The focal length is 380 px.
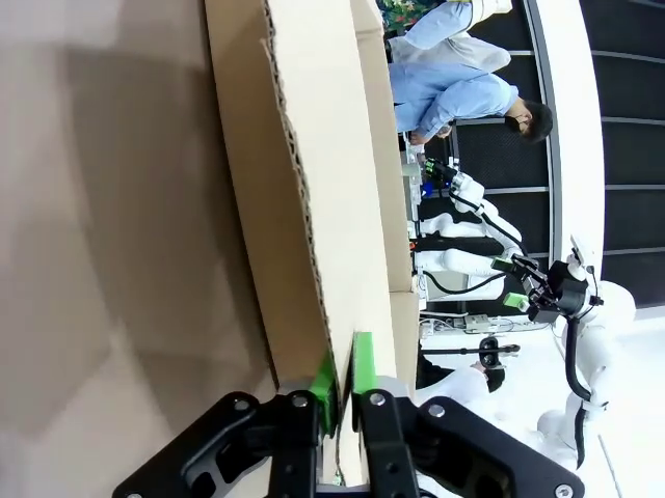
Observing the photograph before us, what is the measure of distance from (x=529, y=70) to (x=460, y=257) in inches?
131.63

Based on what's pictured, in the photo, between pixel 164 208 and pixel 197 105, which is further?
pixel 197 105

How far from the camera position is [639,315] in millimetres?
4058

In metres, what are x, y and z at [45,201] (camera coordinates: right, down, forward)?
(-0.107, -0.020, 0.111)

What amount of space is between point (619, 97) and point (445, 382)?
469.6 cm

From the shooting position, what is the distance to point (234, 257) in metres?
0.246

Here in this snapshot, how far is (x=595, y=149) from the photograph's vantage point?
11.868 feet

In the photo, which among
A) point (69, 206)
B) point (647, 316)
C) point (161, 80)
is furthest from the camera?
point (647, 316)

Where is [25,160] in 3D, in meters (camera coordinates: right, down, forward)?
(-0.111, -0.034, 0.101)

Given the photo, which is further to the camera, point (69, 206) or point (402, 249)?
point (402, 249)

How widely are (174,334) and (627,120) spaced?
5236 millimetres

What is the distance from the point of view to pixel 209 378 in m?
0.208

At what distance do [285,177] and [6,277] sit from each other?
0.152 meters

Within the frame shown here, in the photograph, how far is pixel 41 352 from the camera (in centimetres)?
10.5

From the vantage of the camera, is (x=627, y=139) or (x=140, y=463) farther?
(x=627, y=139)

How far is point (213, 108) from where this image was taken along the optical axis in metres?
0.225

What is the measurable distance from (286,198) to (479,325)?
506.2 centimetres

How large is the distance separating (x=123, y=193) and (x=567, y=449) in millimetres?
1053

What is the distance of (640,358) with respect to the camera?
3.369 metres

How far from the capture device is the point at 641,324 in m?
3.960

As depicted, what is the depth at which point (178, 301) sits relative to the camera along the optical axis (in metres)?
0.187

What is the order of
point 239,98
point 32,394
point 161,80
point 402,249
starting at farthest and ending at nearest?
point 402,249 → point 239,98 → point 161,80 → point 32,394

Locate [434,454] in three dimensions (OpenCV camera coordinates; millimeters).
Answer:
(31, 60, 99)
